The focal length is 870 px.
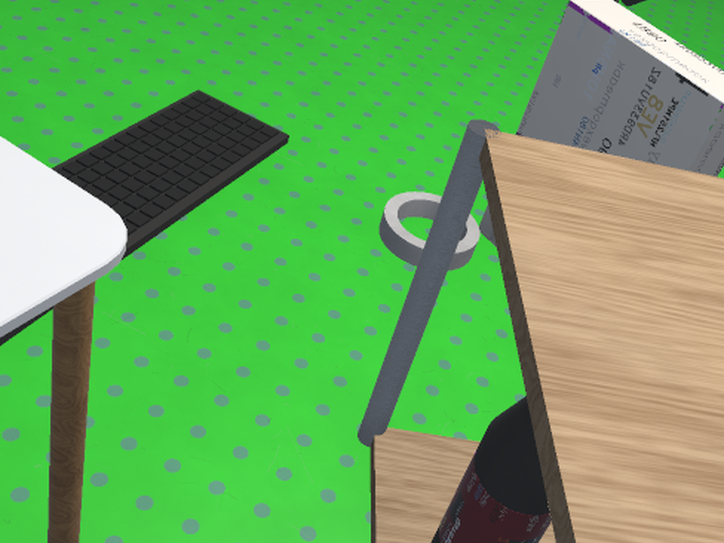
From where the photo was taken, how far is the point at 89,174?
84.8 cm

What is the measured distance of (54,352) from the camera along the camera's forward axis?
44.4 centimetres

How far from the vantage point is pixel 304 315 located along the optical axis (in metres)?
0.79

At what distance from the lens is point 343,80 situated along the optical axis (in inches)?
45.58

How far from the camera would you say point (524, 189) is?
1.568ft

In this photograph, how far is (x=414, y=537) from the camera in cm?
62.3

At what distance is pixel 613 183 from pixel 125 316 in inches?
16.83

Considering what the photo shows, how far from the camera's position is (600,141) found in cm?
79.9

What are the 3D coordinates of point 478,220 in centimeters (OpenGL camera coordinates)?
(13.1, 5.8, -97.8)

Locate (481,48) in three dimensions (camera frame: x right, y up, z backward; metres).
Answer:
(0.186, 0.348, -1.348)

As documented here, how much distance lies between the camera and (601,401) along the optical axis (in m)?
0.36

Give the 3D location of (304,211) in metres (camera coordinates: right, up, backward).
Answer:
(-0.060, 0.063, -0.914)

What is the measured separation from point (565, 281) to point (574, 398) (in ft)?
0.26

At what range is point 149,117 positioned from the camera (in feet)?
3.13

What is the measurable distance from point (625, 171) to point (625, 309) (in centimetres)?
13.6
